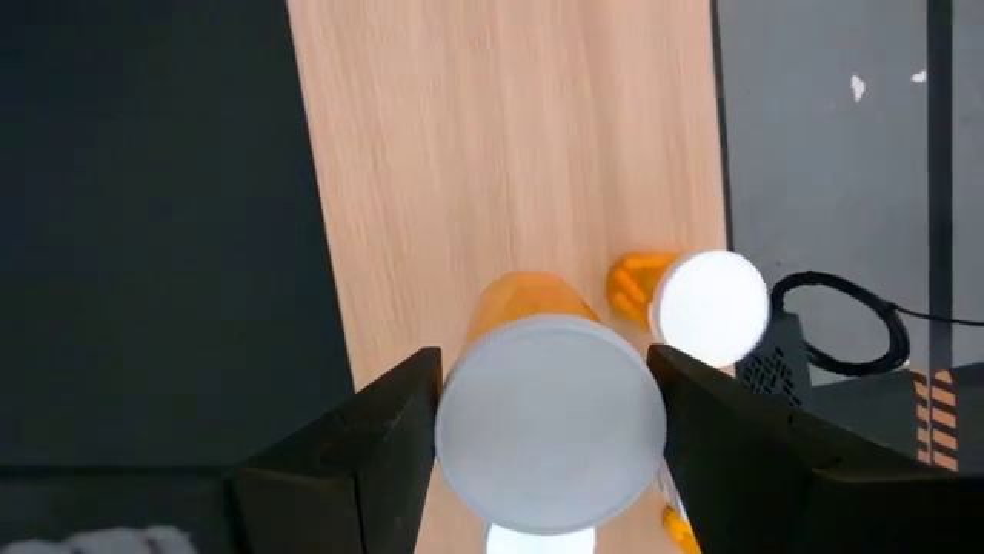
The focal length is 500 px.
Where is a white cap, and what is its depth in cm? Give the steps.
Position in the image: (709, 310)
Edges: (662, 279), (764, 329)
Size in pixels = √((764 - 662)² + (329 - 279)²) = 114 px
Physical size ≈ 4.3 cm
Distance = focal length · physical size / size in pixels = 500 · 4.3 / 114 = 18.9 cm
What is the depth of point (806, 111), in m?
1.209
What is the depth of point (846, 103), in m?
1.224
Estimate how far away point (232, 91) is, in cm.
25.7
